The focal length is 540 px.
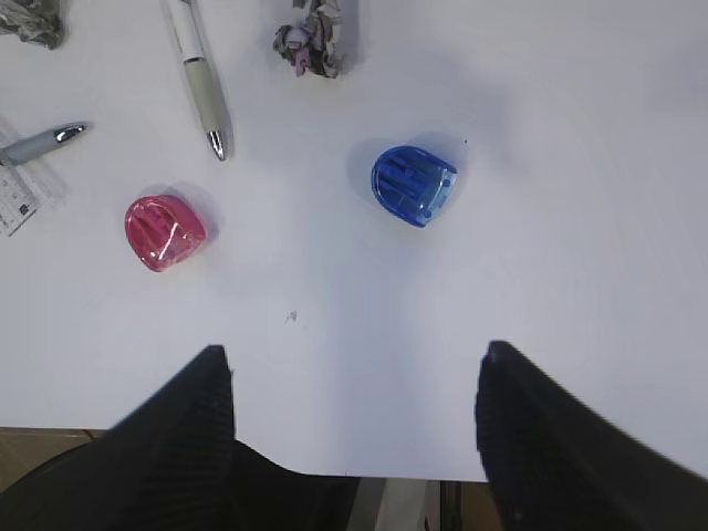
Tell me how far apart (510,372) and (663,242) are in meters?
0.21

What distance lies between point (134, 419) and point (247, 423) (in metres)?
0.26

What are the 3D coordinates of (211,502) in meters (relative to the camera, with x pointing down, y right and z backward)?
(0.049, -0.028, -0.104)

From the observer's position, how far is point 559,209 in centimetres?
27.9

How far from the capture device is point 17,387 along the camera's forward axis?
1.166 feet

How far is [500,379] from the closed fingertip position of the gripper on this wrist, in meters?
0.04

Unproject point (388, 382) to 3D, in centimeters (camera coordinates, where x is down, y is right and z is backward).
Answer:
(7.9, 1.9, -31.0)

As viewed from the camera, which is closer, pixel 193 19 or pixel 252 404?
pixel 193 19

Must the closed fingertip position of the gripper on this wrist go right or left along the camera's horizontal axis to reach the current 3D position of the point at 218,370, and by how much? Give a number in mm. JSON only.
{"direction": "left", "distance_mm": 26}

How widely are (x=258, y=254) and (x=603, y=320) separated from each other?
0.623 ft

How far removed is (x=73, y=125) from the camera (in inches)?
12.59

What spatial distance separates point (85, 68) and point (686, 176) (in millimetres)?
327

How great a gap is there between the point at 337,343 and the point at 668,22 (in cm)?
23.3

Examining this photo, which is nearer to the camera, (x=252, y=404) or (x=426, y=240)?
(x=426, y=240)

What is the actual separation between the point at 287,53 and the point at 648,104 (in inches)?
7.04

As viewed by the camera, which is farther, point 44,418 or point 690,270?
point 44,418

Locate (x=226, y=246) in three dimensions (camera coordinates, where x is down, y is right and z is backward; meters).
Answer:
(0.001, -0.076, -0.315)

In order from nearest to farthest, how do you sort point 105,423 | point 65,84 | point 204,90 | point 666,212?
1. point 666,212
2. point 204,90
3. point 65,84
4. point 105,423

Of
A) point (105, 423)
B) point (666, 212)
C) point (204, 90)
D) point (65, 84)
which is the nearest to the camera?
point (666, 212)

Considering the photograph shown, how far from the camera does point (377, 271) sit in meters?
0.30

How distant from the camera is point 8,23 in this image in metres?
0.30

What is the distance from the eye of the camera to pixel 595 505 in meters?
0.07

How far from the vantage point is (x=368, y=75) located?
28.7 centimetres

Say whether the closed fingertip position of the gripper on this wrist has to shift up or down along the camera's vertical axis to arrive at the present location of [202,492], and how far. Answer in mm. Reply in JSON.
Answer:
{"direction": "down", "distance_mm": 20}

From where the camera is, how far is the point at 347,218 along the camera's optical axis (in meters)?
0.30

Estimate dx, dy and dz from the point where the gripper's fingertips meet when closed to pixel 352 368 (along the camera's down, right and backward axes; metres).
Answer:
(0.046, -0.001, -0.191)

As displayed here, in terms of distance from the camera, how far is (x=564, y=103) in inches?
10.69
